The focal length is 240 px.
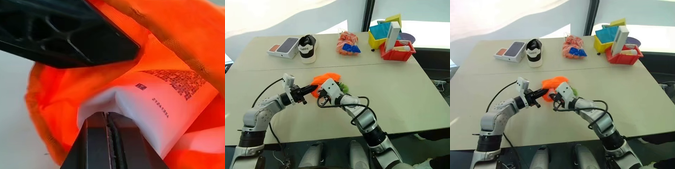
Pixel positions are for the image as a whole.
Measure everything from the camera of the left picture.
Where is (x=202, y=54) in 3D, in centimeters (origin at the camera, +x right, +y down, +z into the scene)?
(2.9, -0.9, 8.2)

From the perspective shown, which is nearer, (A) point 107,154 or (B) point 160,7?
(A) point 107,154

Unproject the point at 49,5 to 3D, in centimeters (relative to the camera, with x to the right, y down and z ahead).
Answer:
(-2.3, -2.9, 8.7)

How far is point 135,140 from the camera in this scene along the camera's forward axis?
0.228 ft

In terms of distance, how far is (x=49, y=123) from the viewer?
10.9 centimetres

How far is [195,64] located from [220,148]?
0.036 m

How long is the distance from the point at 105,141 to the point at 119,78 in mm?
44

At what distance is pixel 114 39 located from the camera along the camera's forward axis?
9.7 centimetres

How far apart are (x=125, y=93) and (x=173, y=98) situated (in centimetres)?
2.3

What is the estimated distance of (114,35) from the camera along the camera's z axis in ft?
0.315

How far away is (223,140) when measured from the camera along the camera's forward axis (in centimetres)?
9.9

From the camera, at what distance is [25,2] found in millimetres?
85

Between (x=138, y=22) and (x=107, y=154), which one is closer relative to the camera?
(x=107, y=154)

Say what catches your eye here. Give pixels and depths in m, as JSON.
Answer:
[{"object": "small white plastic tube", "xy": [166, 110], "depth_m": 0.097}]

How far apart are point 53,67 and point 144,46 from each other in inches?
1.64

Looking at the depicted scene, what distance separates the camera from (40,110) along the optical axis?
10.8 centimetres

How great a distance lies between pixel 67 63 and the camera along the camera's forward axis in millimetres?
101
